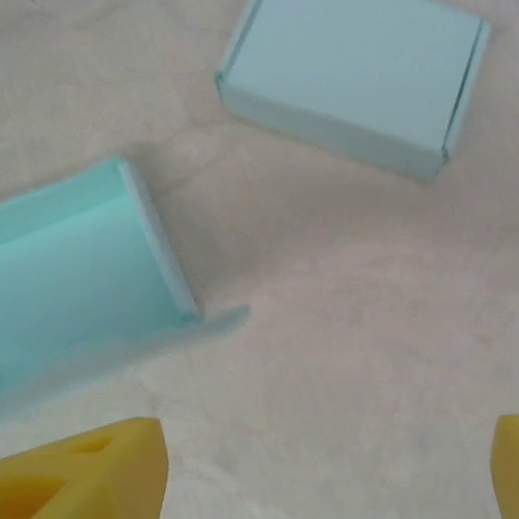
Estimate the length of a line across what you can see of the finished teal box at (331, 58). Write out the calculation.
Physical size ≈ 15.3 cm
Edges: (238, 27), (467, 104)
Size in pixels = √((467 − 238)² + (104 − 27)²) = 242 px
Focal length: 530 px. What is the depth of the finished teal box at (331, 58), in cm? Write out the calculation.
Depth = focal length × physical size ÷ size in pixels = 530 × 15.3 ÷ 242 = 33.5 cm
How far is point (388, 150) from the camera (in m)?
0.333
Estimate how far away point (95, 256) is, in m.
0.331
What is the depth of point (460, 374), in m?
0.327
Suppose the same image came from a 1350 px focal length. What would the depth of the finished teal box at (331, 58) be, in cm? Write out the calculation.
Depth = focal length × physical size ÷ size in pixels = 1350 × 15.3 ÷ 242 = 85.4 cm
